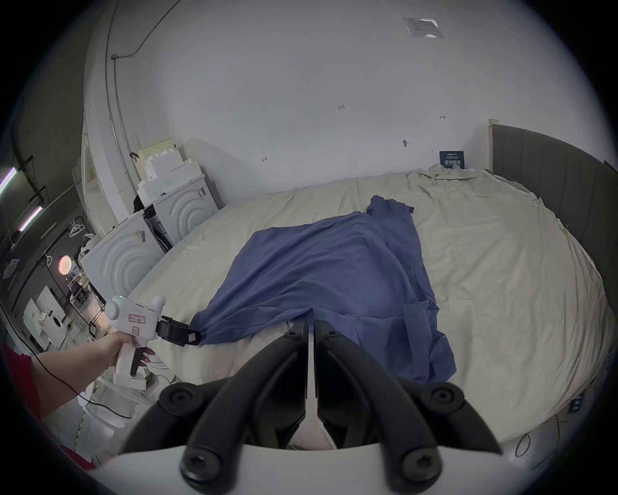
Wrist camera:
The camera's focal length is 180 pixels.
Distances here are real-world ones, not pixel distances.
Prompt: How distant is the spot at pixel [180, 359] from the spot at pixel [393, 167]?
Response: 133.8 centimetres

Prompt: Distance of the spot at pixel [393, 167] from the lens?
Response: 100.2 centimetres

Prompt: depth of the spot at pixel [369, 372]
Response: 5.8 centimetres

